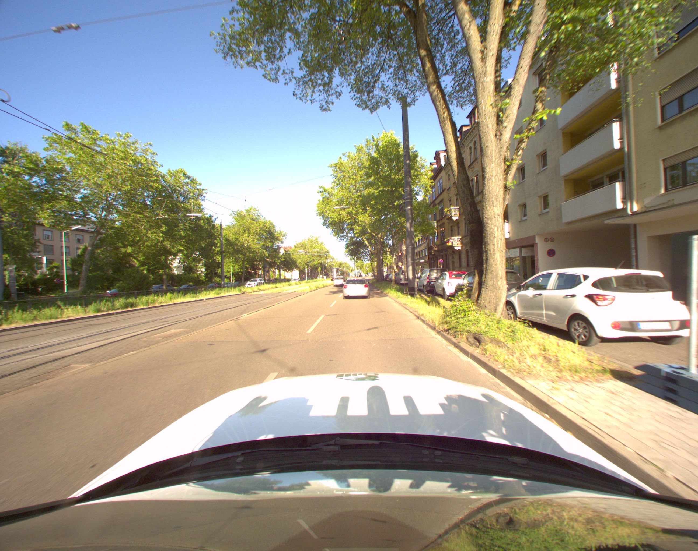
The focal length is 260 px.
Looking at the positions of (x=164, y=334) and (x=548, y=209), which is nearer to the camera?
(x=164, y=334)

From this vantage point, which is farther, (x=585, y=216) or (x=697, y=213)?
(x=585, y=216)

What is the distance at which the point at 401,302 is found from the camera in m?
13.2

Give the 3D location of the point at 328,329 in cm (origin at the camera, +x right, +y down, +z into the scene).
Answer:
(-73, 158, 743)

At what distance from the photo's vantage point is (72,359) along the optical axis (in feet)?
17.4

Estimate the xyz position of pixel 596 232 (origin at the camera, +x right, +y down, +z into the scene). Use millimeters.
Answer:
(16751, -2833, 18031)

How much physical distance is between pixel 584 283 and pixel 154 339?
1011cm

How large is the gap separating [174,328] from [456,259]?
109 ft

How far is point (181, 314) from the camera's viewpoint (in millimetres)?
11951

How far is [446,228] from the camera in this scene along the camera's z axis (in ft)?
126

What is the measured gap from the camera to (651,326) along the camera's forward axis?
4.65 m

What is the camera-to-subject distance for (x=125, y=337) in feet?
23.4

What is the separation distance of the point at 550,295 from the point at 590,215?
11919 mm

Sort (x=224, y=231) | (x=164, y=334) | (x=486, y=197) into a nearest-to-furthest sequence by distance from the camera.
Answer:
(x=486, y=197) → (x=164, y=334) → (x=224, y=231)

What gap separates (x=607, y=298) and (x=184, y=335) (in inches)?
386

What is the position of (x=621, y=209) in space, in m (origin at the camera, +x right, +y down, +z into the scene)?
(12.57, -3.00, 12.26)

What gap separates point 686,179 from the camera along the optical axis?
9.94m

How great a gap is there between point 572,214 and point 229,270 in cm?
7075

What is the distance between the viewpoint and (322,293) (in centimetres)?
2276

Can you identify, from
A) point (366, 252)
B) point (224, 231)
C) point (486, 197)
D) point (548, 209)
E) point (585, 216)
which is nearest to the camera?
point (486, 197)

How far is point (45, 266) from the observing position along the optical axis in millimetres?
59951

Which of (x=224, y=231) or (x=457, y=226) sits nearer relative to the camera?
(x=457, y=226)

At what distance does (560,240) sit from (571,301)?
16540mm
